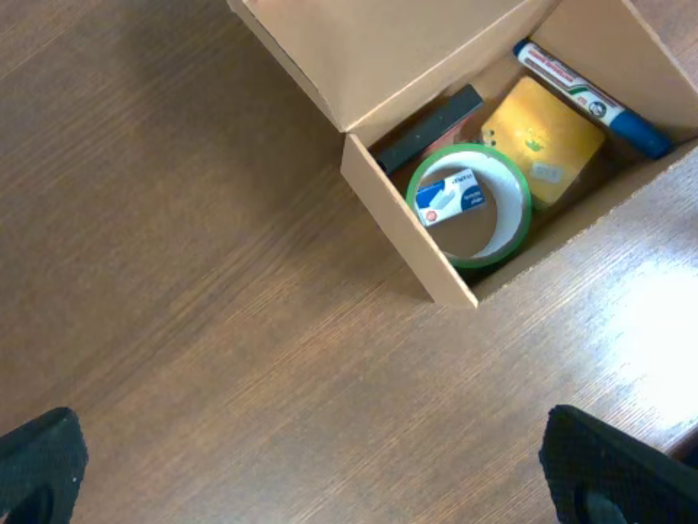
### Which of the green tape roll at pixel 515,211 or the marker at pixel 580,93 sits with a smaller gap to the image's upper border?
the marker

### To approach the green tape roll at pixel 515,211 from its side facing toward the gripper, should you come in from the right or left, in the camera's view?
left

